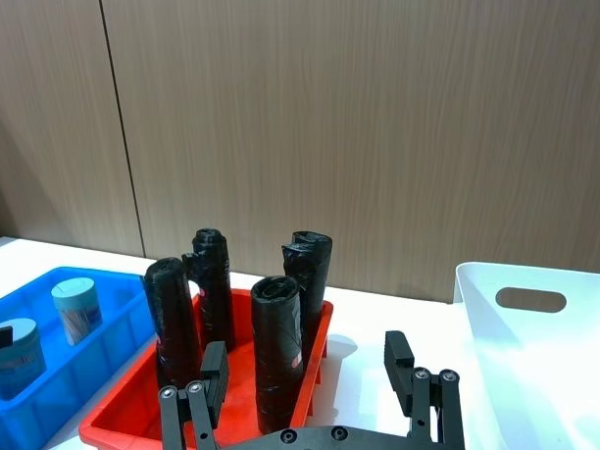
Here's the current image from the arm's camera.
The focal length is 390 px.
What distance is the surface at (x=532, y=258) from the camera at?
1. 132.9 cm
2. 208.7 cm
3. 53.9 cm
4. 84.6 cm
3

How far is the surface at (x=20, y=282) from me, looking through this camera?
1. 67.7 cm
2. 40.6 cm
1

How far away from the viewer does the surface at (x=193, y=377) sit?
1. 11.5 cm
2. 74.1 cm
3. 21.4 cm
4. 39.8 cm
4

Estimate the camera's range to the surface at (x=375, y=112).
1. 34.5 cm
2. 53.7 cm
2

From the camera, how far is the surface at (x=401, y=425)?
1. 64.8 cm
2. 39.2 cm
2

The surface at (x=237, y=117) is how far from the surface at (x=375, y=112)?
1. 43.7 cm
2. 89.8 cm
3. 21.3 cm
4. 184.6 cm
3

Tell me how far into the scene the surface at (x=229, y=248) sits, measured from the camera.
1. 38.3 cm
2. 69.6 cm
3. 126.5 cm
2

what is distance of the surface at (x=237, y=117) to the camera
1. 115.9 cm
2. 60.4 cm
2

